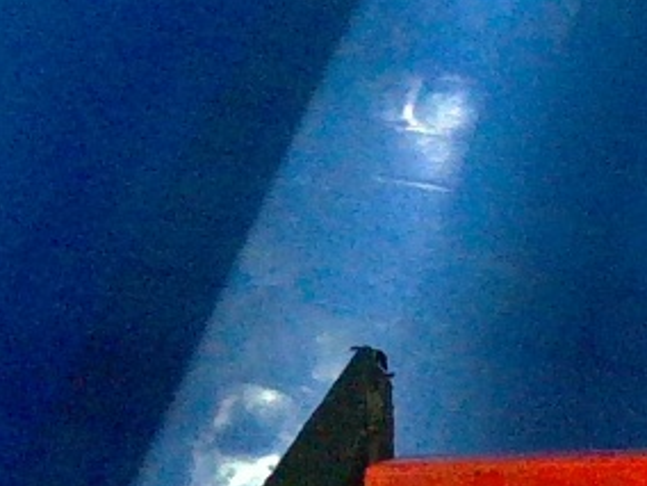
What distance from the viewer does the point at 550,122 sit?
0.379 meters

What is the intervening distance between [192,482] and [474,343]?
10.8 centimetres

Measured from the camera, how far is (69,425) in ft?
1.136

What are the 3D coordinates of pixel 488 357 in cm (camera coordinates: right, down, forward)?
(6.0, 4.1, 32.9)

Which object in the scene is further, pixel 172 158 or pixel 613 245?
pixel 172 158

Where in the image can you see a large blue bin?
[21, 135]

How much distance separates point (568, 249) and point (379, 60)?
0.436 feet

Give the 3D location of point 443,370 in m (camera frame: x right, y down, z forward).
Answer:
(0.043, 0.046, 0.330)

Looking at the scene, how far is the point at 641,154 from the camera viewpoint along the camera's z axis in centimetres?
36.1

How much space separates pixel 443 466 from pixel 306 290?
286 millimetres

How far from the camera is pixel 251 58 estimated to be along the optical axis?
0.435 metres

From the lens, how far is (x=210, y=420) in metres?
0.337

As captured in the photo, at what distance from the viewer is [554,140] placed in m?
0.374

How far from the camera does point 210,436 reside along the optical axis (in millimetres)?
333

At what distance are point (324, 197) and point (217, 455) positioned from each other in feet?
0.367

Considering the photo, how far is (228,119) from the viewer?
1.366 ft
